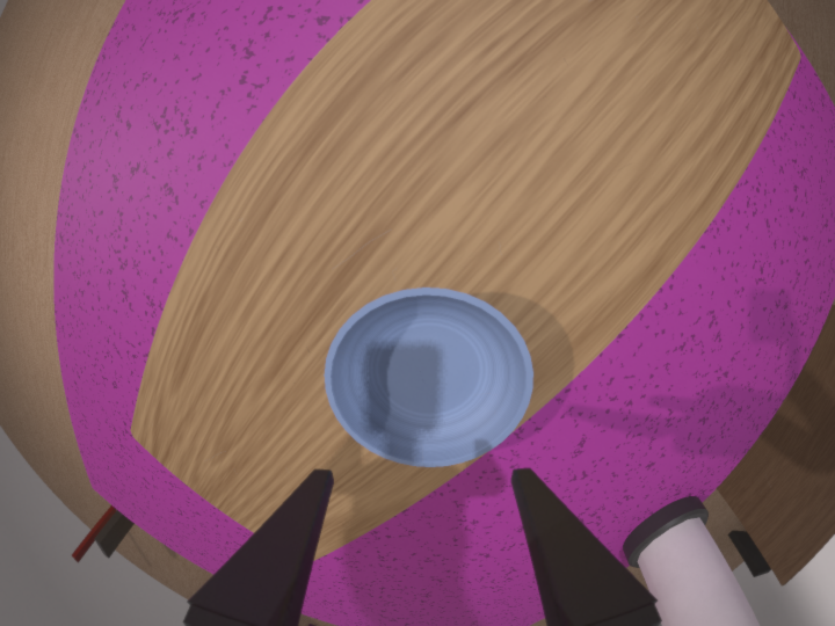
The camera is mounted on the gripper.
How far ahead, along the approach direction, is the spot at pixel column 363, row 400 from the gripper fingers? 6.8 centimetres
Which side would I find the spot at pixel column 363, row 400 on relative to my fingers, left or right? left
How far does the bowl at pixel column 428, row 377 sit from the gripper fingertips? 7.2 centimetres
